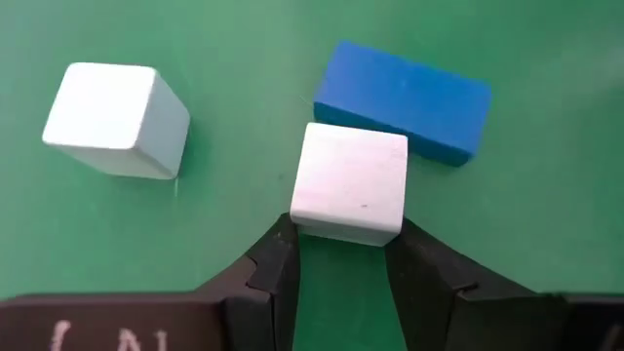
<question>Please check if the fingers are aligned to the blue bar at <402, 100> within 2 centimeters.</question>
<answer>no</answer>
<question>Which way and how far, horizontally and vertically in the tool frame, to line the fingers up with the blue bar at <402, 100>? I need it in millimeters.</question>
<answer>21 millimeters to the right / 43 millimeters up</answer>
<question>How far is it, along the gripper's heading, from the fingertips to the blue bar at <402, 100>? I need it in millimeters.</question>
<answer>19 millimeters</answer>
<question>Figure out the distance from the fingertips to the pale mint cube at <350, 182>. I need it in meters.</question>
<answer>0.026 meters</answer>
